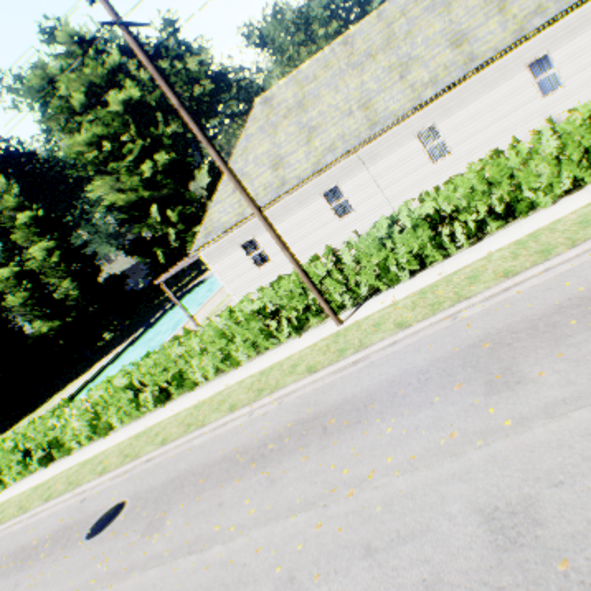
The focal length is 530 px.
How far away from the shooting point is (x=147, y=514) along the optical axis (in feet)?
41.1

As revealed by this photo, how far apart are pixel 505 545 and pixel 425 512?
1373 mm

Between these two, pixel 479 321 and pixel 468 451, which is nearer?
pixel 468 451

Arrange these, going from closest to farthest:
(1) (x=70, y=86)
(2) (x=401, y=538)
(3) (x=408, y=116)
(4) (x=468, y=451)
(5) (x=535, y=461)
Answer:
(5) (x=535, y=461) < (2) (x=401, y=538) < (4) (x=468, y=451) < (3) (x=408, y=116) < (1) (x=70, y=86)

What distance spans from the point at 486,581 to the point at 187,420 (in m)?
12.1

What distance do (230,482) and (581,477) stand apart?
7.42 meters

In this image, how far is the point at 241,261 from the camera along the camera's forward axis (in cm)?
2681

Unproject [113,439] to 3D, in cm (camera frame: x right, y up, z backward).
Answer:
(-611, -499, -1983)

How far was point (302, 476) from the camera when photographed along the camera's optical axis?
9.46 meters

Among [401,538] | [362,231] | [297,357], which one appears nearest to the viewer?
[401,538]

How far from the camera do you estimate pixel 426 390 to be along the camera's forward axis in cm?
911

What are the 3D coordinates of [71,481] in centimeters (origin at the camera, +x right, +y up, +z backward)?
(-693, -592, -1855)

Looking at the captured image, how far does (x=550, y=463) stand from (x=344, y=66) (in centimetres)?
2258

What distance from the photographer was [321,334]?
1519cm

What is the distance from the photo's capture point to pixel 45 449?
76.3ft

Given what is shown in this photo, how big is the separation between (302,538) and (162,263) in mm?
49645

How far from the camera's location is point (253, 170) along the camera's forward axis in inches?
1033

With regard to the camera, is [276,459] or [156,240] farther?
[156,240]

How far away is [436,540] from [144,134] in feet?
169

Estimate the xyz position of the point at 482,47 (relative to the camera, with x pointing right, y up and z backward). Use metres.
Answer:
(7.32, 9.71, -19.48)

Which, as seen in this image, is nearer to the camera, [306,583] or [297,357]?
[306,583]

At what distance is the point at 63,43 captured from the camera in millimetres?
51888

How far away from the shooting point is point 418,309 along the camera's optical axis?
477 inches
